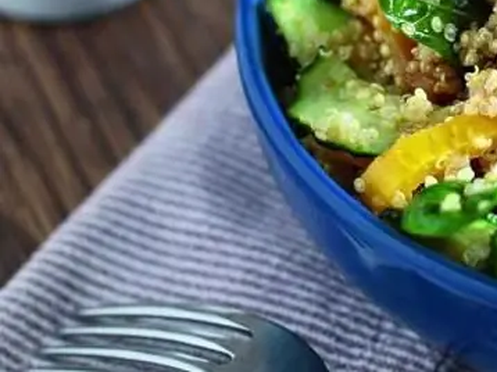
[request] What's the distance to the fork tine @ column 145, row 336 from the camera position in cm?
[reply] About 45.9 cm.
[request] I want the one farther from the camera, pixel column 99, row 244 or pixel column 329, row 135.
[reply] Pixel column 99, row 244.
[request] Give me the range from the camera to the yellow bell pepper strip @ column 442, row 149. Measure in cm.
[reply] About 41.7 cm.
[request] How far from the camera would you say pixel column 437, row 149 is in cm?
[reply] About 41.7 cm.
